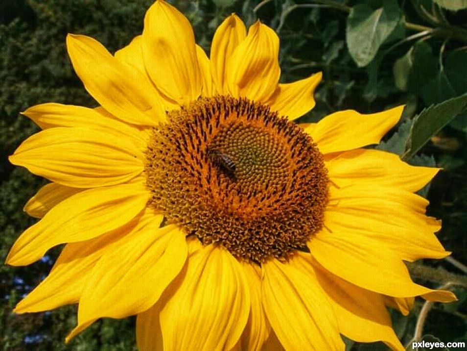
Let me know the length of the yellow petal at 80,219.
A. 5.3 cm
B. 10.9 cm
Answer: A.
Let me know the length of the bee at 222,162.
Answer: 1.4 cm
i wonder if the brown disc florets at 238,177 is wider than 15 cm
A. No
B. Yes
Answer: A.
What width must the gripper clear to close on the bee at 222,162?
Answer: 0.5 cm
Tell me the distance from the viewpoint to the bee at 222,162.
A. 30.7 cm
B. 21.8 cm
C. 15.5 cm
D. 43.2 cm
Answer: A.
